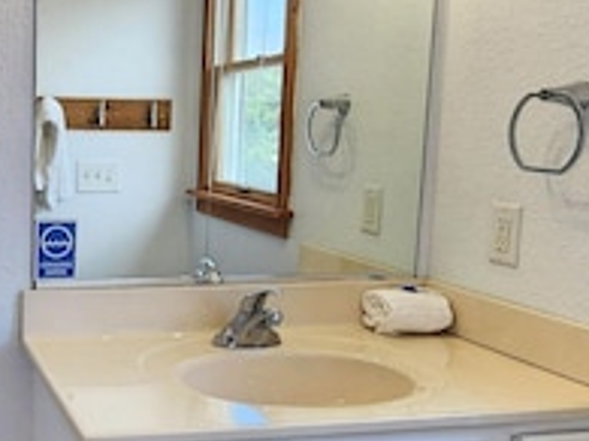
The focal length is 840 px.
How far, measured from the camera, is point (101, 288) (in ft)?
5.41

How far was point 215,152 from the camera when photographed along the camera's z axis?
1.76 meters

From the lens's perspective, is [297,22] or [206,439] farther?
[297,22]

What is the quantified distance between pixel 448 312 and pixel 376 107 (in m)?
0.45

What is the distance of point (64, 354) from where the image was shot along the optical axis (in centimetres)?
150

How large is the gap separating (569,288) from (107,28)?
0.95 metres

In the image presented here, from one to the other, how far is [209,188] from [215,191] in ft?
0.05

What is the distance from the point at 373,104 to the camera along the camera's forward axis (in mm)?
1910

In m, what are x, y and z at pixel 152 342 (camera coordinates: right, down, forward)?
(-0.28, 0.24, 1.63)

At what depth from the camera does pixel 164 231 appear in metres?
1.72

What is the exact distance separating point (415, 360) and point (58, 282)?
69 cm

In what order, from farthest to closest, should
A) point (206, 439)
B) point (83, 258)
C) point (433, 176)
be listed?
point (433, 176), point (83, 258), point (206, 439)

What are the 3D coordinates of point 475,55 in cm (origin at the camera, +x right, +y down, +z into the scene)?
(33, -33, 186)

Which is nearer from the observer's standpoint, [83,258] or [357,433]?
[357,433]

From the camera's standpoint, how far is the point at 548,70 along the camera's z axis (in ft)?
5.56

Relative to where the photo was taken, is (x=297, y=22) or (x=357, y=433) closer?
(x=357, y=433)

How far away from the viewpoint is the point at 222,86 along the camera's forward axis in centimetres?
175

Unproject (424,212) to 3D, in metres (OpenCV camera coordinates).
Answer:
(0.26, -0.01, 1.98)

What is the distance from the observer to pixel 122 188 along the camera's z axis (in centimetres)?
167

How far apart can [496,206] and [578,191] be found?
202mm

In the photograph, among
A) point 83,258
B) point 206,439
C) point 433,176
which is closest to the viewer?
point 206,439

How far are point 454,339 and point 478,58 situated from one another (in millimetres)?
565

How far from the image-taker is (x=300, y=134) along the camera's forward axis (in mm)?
1853
